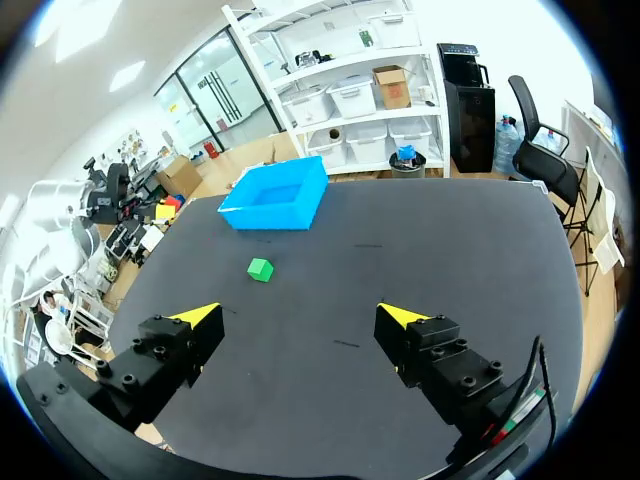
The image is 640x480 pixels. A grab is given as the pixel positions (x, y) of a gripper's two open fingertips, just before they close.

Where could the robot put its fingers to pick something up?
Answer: [[254, 287], [268, 258]]

